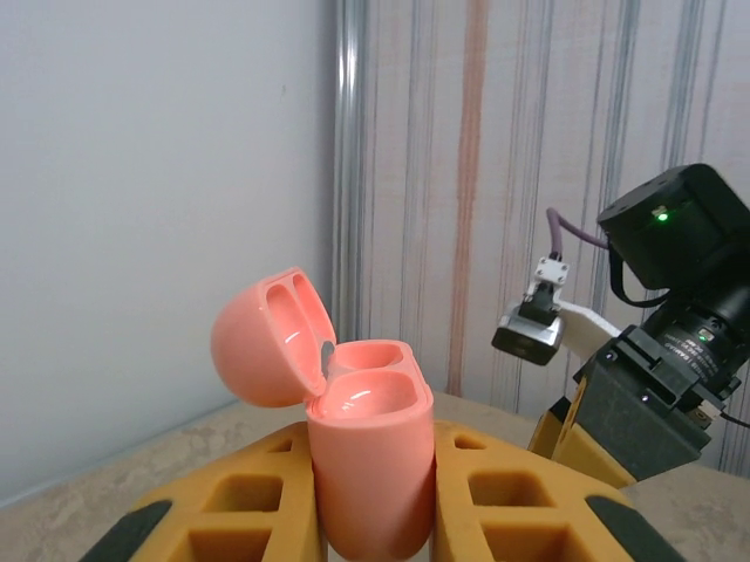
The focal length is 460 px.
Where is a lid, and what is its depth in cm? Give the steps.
Location: (272, 333)
Edge pixels: (249, 288), (298, 403)
Span in pixels = sqrt((298 - 249)**2 + (403 - 288)**2) = 125 px
True span ~ 2.2 cm
Distance from the camera = focal length * true span / span in pixels = 460 * 2.2 / 125 = 8.1 cm
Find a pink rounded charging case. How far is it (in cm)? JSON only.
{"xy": [389, 500], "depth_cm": 6.6}
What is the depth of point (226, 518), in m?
0.062
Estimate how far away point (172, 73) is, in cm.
66.1
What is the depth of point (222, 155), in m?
0.748
